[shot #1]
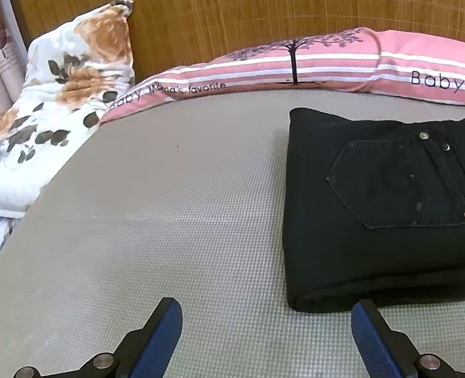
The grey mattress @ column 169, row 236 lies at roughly 0.29 m from the camera.
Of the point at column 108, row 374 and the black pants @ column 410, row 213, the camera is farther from the black pants @ column 410, row 213.
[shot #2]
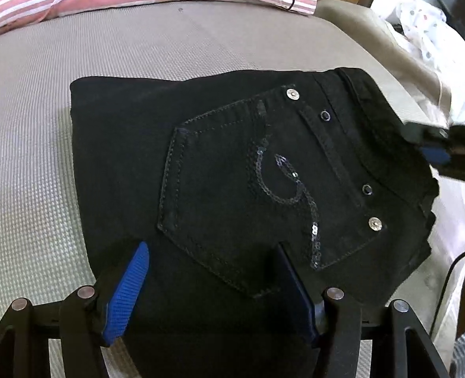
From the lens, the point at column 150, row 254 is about 0.12 m away.
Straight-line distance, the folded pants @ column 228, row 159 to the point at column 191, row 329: 0.10 m.
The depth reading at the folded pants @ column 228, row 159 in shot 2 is 0.15 m.
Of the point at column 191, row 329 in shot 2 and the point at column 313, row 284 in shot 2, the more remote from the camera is the point at column 191, row 329 in shot 2.
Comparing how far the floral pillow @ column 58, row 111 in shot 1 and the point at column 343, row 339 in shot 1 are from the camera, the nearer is the point at column 343, row 339 in shot 1.
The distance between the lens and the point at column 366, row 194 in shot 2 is 0.16 m.
